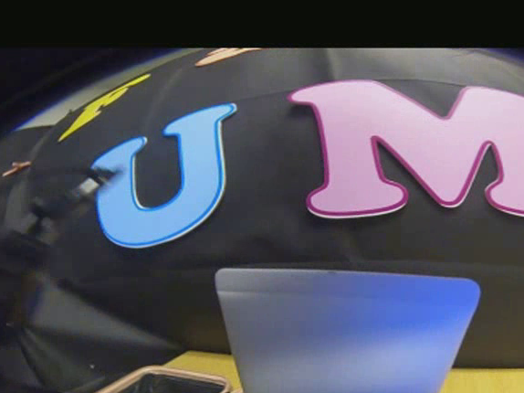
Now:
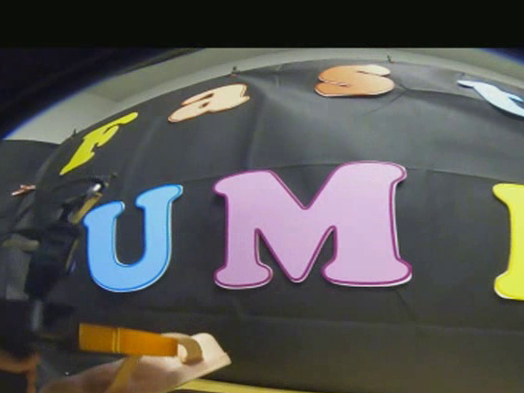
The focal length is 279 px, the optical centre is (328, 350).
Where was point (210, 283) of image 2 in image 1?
[298, 214]
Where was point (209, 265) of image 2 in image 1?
[293, 192]
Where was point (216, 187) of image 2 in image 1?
[294, 97]
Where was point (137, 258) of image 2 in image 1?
[170, 196]
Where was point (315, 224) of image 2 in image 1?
[464, 136]
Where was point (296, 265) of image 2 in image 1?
[446, 184]
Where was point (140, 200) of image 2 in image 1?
[170, 128]
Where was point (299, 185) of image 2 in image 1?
[423, 96]
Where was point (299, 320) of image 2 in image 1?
[449, 263]
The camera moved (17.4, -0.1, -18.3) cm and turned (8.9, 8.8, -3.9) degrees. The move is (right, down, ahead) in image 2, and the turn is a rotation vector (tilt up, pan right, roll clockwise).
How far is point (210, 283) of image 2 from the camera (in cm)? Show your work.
Same point in image 1: (298, 214)
Lens distortion: too large to triangulate
Depth ≈ 53.1 cm
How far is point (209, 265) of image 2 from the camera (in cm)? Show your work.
Same point in image 1: (293, 192)
Lens distortion: too large to triangulate
Depth ≈ 51.0 cm
